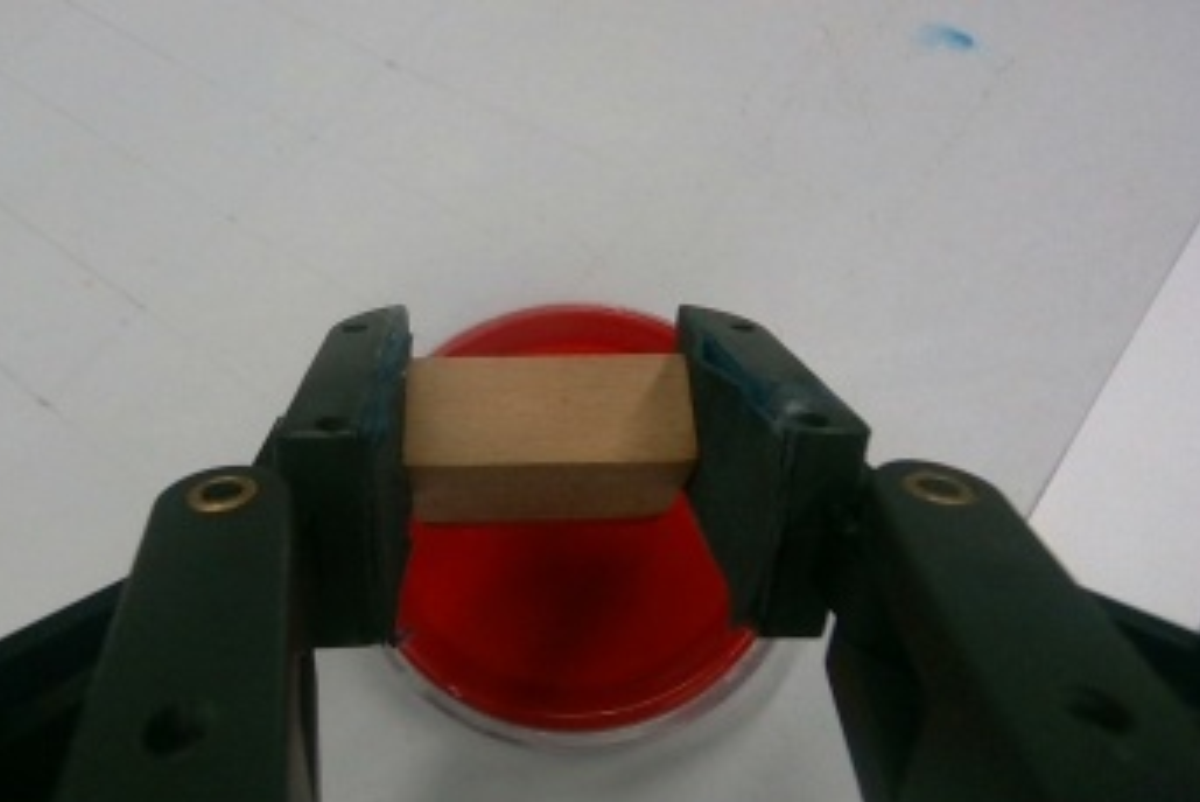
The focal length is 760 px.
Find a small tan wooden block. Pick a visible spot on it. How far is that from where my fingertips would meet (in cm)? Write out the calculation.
Where the fingertips would meet: at (537, 387), depth ≈ 10.8 cm
Small tan wooden block: at (544, 436), depth ≈ 8.5 cm
Forward = object depth - fingertip depth = 8.5 - 10.8 = -2.3 cm
Right of the fingertips ≈ 0.0 cm
Down from the fingertips ≈ 0.6 cm
Straight-line distance = sqrt(forward^2 + right^2 + down^2) = sqrt((-2.3)^2 + 0.0^2 + 0.6^2) = 2.4 cm
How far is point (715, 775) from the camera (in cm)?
12.4
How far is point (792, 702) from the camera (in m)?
0.127
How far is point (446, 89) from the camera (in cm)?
19.4
